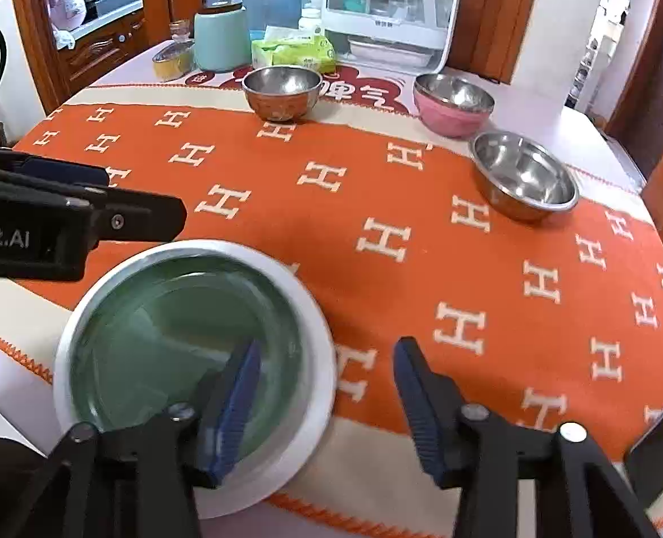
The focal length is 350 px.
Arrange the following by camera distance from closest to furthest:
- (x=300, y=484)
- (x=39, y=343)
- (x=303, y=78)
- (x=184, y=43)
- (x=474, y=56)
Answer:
(x=300, y=484), (x=39, y=343), (x=303, y=78), (x=184, y=43), (x=474, y=56)

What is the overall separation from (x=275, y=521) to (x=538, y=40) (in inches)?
35.93

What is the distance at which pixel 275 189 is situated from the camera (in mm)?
367

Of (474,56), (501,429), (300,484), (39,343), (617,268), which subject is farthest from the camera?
(474,56)

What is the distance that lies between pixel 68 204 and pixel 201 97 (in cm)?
52.5

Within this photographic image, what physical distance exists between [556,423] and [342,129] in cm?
42.7

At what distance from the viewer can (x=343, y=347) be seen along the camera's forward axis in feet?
0.87

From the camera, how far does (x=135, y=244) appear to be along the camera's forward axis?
1.013ft

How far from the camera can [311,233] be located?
0.33m

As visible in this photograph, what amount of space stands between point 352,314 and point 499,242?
0.606ft

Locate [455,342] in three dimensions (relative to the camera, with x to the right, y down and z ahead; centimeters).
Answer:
(10.3, 6.2, 27.2)

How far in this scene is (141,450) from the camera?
0.06 meters

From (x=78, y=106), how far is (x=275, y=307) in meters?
0.62

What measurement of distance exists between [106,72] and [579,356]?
76.47 inches

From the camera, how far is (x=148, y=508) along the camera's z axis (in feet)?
0.16

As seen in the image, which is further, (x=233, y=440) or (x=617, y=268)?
(x=617, y=268)

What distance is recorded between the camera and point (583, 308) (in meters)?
0.30

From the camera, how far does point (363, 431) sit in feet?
0.74

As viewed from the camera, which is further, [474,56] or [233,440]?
[474,56]

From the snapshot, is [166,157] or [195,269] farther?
[166,157]

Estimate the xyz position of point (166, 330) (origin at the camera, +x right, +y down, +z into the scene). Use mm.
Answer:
(-127, 48, 244)

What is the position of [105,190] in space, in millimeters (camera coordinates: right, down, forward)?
(-76, -26, 97)

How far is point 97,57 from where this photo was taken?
1.12 meters
